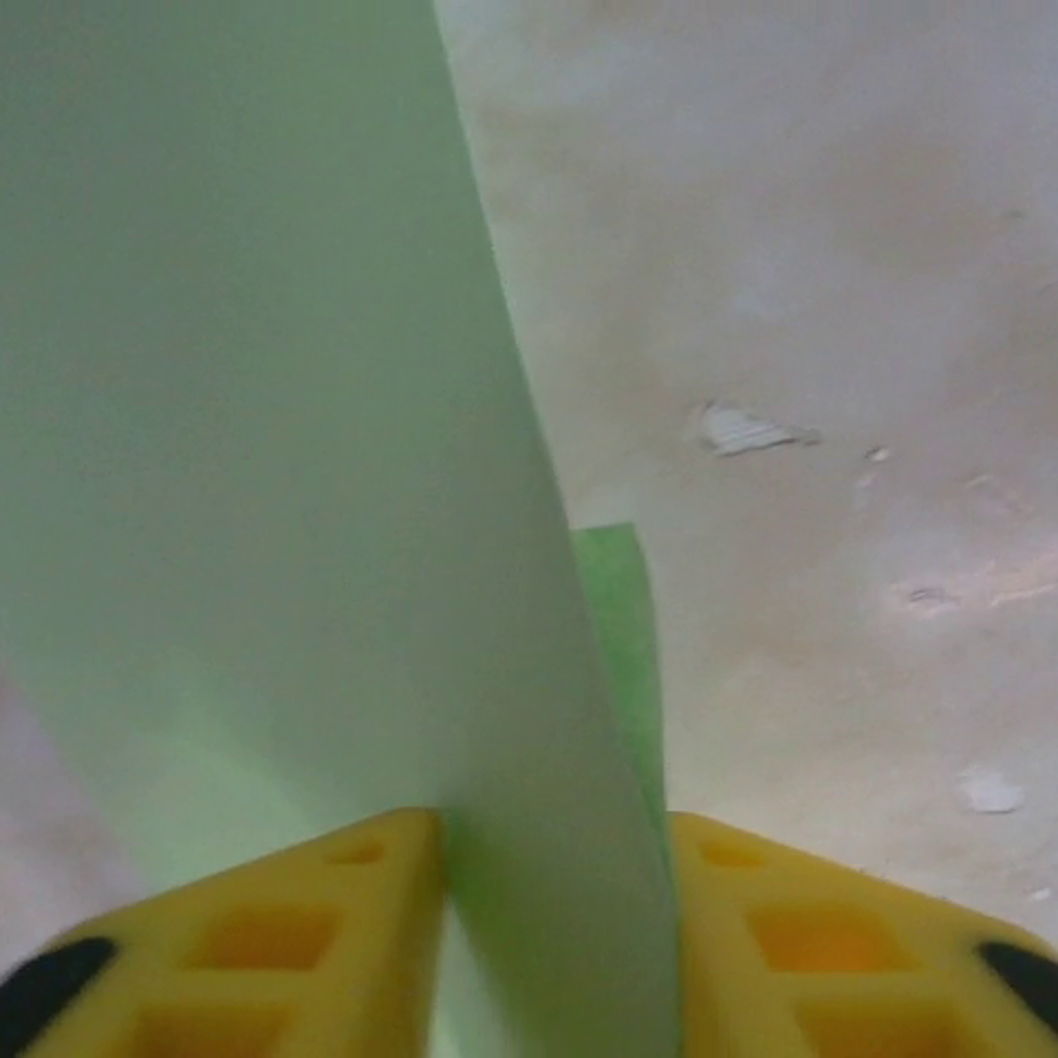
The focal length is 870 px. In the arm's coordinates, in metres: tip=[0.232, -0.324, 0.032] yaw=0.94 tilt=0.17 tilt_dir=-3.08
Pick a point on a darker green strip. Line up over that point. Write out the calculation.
Darker green strip: pixel (618, 629)
Spot straight below the gripper: (549, 819)
Gap right in the picture: about 0.007 m
Gap up in the picture: about 0.019 m
Picture right, in the arm's axes = (cos(yaw), sin(yaw)) = (cos(0.94), sin(0.94)) = (0.590, 0.808)
Picture up, in the arm's axes = (-sin(yaw), cos(yaw)) = (-0.808, 0.590)
Move = gap right * picture right + gap up * picture up = 0.007 * (0.590, 0.808) + 0.019 * (-0.808, 0.590) = (-0.011, 0.017) m
Target = tip + move = (0.232, -0.324) + (-0.011, 0.017) = (0.221, -0.307) m
Distance to move = sqrt((-0.011)^2 + 0.017^2) = 0.02025 m
Already lined up (within 0.02 m)? 0.02025 >= 0.02, so no
